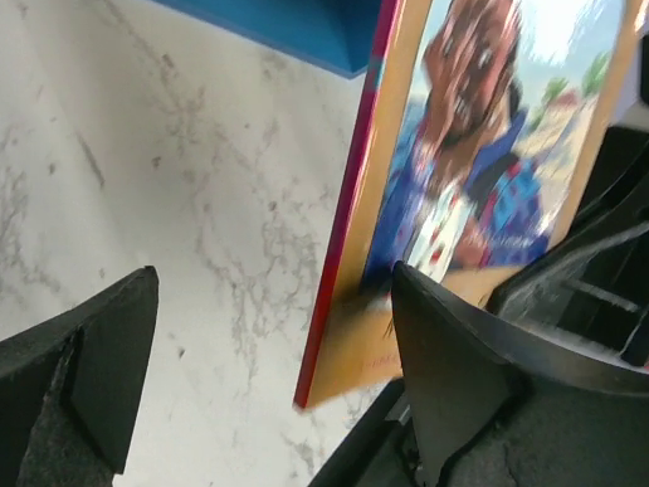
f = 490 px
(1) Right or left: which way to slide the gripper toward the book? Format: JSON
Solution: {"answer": "right"}
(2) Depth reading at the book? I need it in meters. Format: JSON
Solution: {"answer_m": 0.142}
